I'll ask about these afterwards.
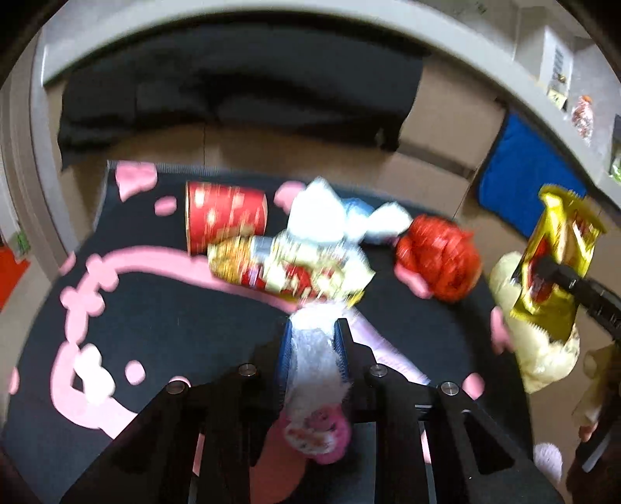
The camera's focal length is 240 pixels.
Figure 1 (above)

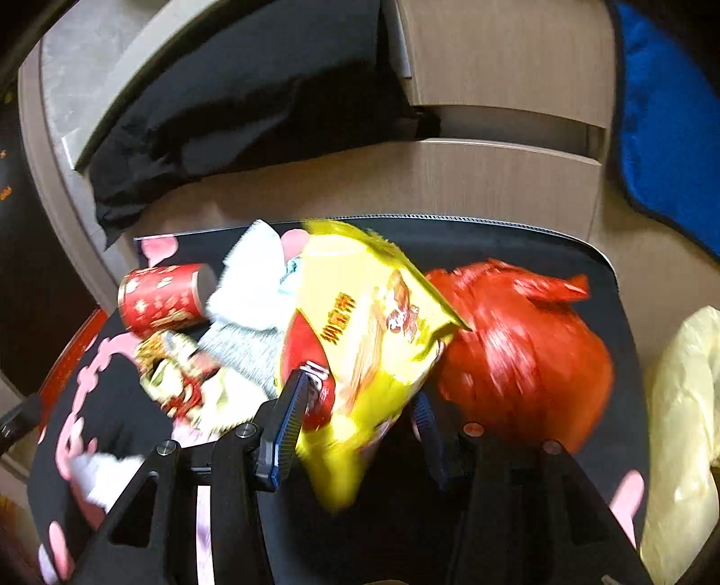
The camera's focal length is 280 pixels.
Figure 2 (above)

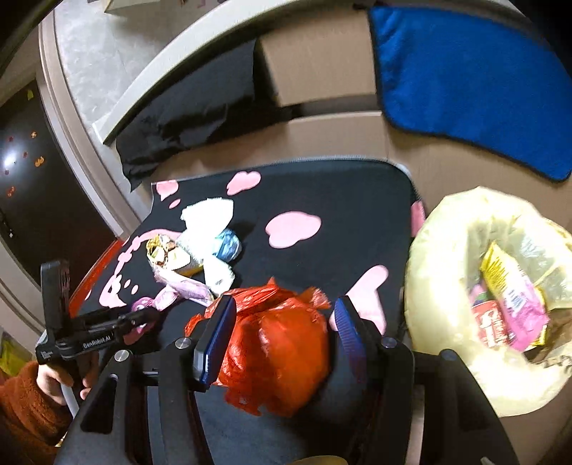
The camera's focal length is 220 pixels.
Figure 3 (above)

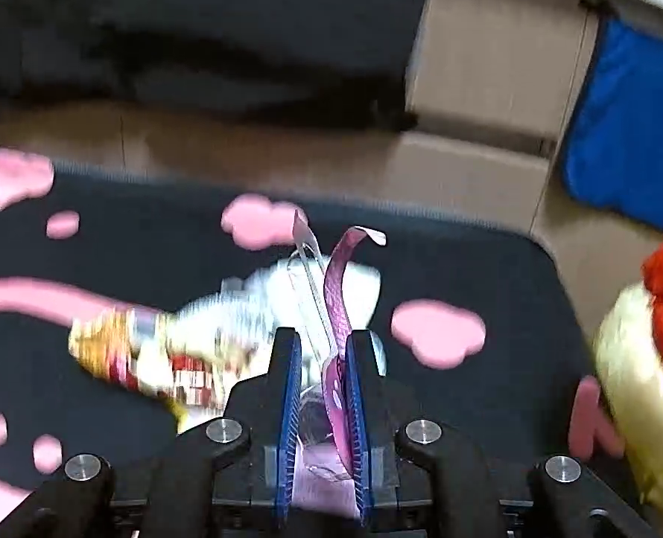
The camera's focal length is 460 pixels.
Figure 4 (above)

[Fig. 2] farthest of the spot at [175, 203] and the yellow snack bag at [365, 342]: spot at [175, 203]
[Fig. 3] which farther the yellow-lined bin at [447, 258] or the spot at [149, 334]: spot at [149, 334]
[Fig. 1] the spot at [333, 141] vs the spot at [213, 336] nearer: spot at [213, 336]
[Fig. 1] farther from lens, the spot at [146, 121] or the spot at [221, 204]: spot at [146, 121]
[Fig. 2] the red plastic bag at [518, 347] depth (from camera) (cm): 8
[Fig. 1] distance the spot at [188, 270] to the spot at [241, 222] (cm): 8
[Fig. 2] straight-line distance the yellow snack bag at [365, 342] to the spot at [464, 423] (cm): 5
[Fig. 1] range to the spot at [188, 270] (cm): 22
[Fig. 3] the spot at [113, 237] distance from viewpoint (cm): 180
